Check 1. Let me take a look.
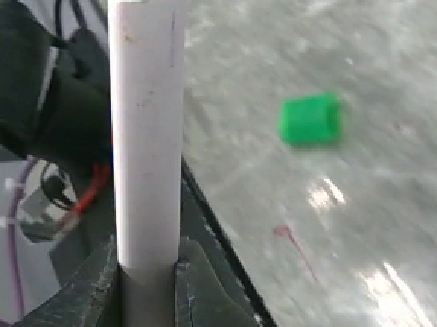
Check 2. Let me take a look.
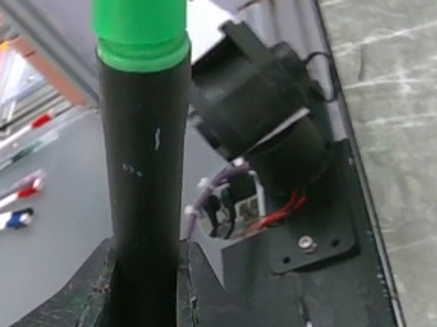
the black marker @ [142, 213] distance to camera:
4 inches
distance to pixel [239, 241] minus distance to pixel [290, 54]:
3 inches
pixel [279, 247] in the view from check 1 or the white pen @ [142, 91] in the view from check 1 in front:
the white pen @ [142, 91] in the view from check 1
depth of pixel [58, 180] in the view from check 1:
17 inches
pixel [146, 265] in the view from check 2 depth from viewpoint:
5 inches
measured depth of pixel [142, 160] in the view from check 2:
4 inches
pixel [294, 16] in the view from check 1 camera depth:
15 inches
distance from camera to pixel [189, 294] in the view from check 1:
4 inches
